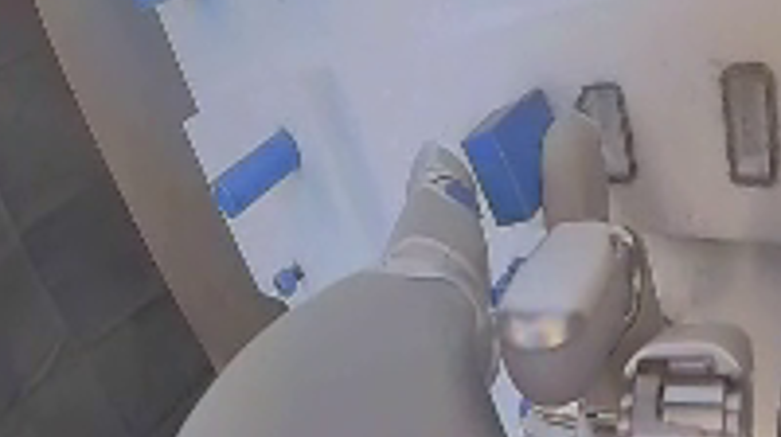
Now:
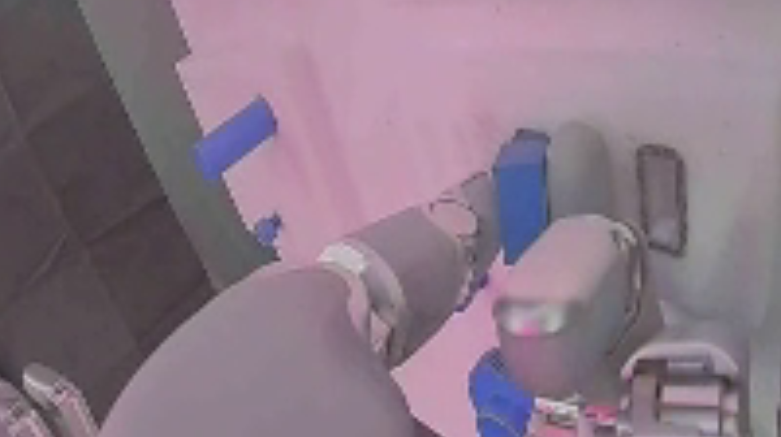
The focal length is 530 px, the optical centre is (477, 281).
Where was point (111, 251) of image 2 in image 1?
[111, 355]
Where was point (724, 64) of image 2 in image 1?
out of view
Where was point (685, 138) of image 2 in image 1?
[773, 48]
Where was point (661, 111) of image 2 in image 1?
[744, 26]
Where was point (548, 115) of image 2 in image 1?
[612, 65]
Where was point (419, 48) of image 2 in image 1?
[465, 32]
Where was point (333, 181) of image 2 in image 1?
[363, 211]
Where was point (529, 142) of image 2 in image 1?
[599, 96]
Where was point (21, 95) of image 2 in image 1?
[16, 196]
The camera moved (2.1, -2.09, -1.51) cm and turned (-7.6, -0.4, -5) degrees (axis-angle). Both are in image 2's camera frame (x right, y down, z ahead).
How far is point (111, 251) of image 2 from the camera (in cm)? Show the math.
Same point in image 1: (111, 355)
Lens distortion: too large to triangulate
Depth by eye ≈ 102.0 cm
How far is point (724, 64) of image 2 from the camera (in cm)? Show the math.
Same point in image 1: out of view, so can't triangulate
Depth by eye ≈ 9.6 cm
